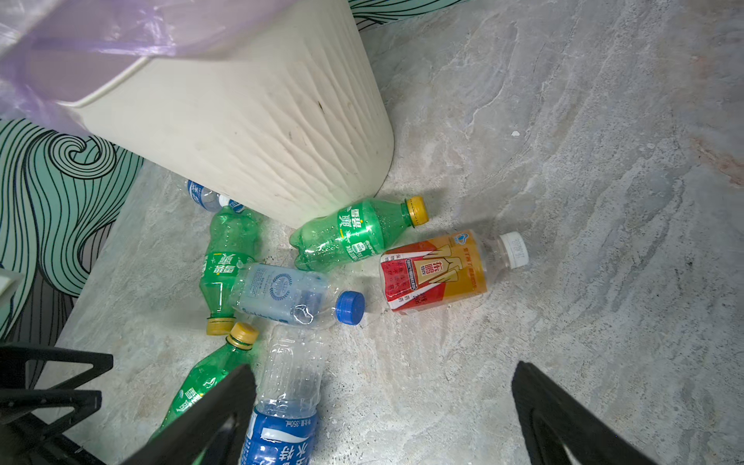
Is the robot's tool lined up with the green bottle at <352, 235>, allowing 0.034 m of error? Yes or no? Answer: no
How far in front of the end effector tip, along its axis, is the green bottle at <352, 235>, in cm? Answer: 18.2
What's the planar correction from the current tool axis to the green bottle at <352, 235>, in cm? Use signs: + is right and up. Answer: (-2.7, -4.2)
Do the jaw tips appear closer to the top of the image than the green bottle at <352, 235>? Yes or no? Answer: no
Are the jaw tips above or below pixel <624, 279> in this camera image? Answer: below
